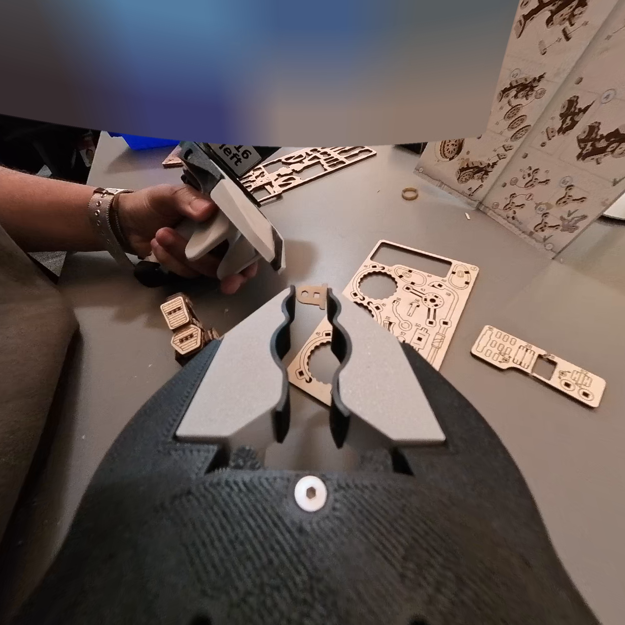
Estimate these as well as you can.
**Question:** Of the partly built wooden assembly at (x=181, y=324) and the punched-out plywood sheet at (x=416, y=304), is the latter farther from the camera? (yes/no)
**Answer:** Yes

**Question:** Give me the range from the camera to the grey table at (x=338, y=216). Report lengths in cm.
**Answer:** 29.6

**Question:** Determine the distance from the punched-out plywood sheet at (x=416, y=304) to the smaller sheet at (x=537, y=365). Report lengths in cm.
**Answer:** 8.5

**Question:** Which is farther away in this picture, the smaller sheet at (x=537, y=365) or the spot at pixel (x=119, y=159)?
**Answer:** spot at pixel (x=119, y=159)

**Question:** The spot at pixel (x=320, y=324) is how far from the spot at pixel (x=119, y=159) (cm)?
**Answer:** 54.7

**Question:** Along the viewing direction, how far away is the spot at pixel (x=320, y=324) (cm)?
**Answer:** 20.9

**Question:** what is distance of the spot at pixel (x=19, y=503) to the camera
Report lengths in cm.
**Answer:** 16.1

